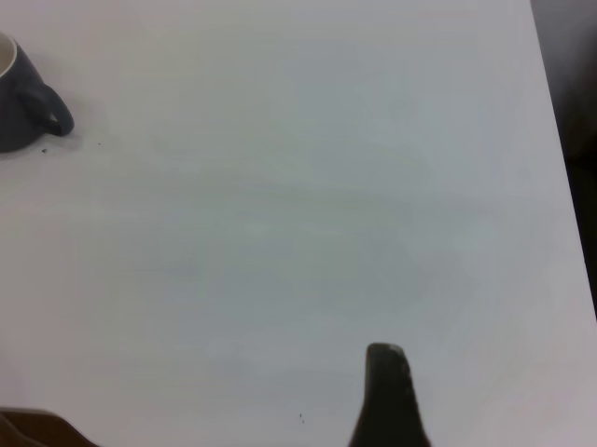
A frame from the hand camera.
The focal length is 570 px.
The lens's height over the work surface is 462 millimeters.
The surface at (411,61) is 0 millimeters above the work surface.
